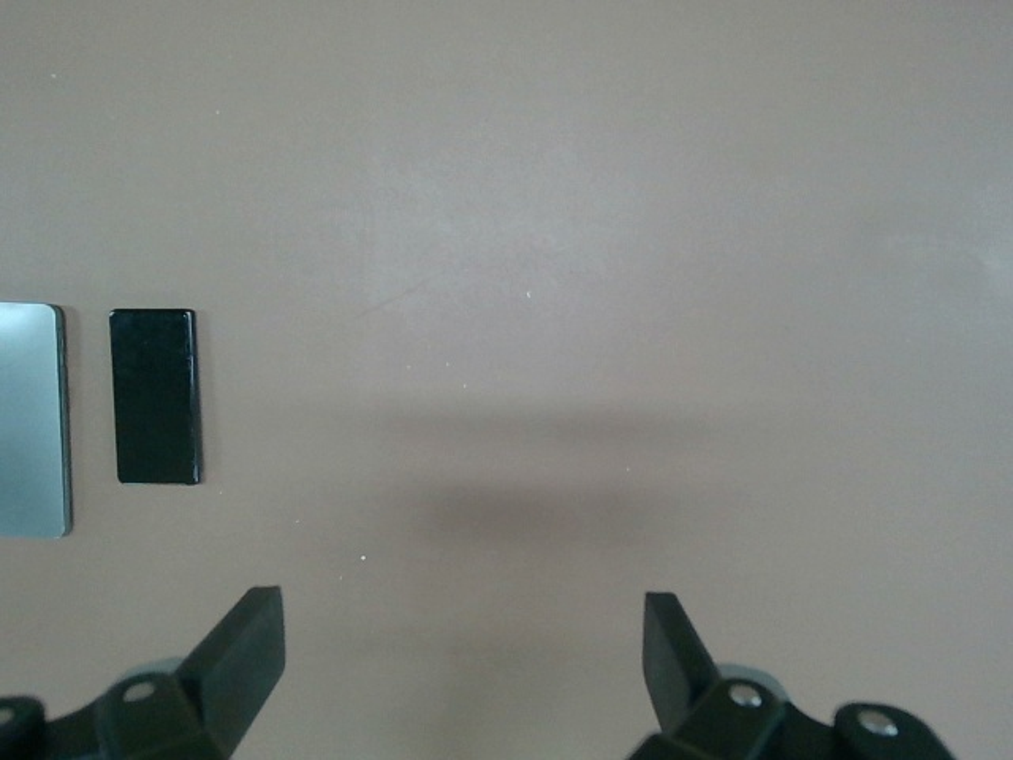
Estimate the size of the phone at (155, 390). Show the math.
Physical span: about 15.4 cm
Opposite edges: (152, 309), (159, 481)
Apparent span = sqrt((159 - 152)^2 + (481 - 309)^2) = 172 px
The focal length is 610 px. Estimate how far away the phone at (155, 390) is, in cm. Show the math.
Depth = focal length * physical span / apparent span = 610 * 15.4 / 172 = 54.6 cm
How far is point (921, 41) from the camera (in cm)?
51.4
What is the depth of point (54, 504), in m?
0.547
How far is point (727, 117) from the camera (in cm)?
52.1
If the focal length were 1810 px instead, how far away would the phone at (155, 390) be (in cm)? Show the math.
Depth = focal length * physical span / apparent span = 1810 * 15.4 / 172 = 162.1 cm
